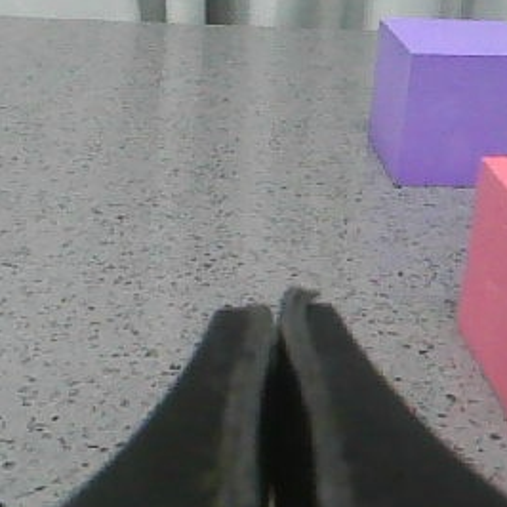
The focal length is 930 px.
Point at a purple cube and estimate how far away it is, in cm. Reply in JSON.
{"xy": [458, 86], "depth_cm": 38.7}
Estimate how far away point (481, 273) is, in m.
0.280
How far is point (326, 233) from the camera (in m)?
0.358
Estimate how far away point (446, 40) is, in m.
0.400
